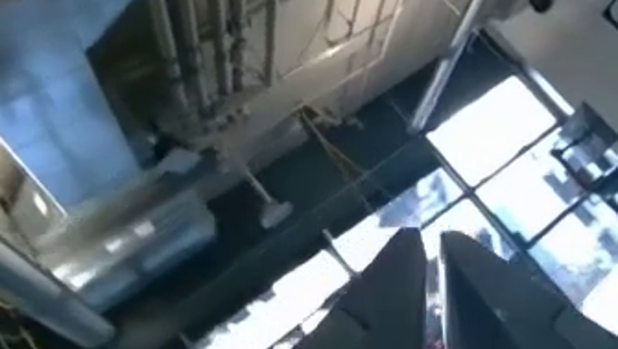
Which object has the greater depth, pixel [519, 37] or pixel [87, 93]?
pixel [519, 37]
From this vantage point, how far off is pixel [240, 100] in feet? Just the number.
14
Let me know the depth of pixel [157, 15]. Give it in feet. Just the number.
11
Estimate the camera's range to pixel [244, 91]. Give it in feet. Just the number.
14
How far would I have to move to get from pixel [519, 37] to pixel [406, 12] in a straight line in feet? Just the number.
4
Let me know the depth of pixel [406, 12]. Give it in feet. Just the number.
15
